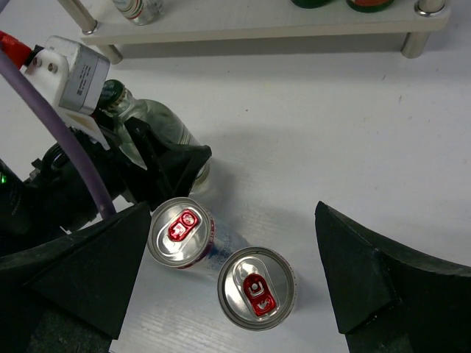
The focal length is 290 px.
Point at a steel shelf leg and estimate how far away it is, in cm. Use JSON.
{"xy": [92, 23], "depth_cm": 42.9}
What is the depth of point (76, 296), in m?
0.09
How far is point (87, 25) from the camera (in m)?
0.43
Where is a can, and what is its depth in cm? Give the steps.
Position in the image: (257, 284)
Opposite edges: (257, 247), (257, 330)
Apparent span = 330 − 247 = 83 px
Real span ≈ 5.0 cm
Depth = focal length × real span / apparent span = 290 × 5.0 / 83 = 17.5 cm
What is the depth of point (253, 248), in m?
0.20
